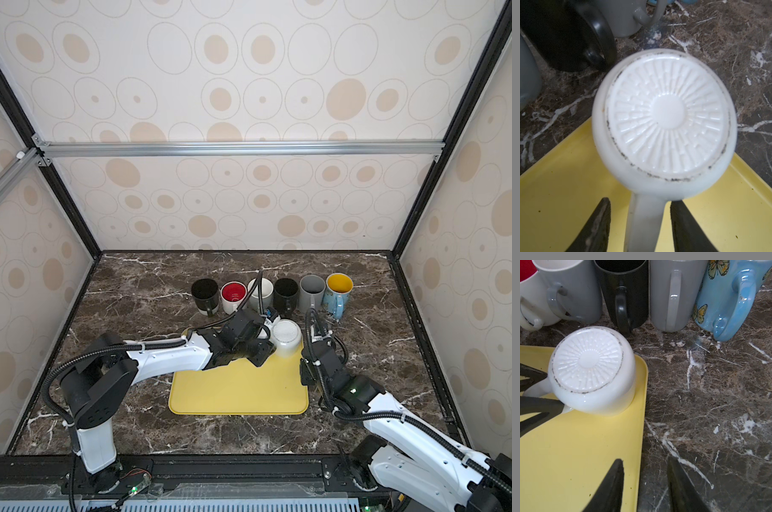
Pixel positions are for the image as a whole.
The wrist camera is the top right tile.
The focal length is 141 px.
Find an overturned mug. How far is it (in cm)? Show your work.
Location: (665, 113)
Edges: (603, 163), (736, 126)
Span in pixels = sqrt((736 - 603)**2 + (163 - 126)**2) = 138 px
True span ~ 8.0 cm
Distance from the camera = focal length * true span / span in pixels = 141 * 8.0 / 138 = 8.2 cm
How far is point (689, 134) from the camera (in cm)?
8.1
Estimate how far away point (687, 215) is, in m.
0.074
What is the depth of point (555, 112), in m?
0.167
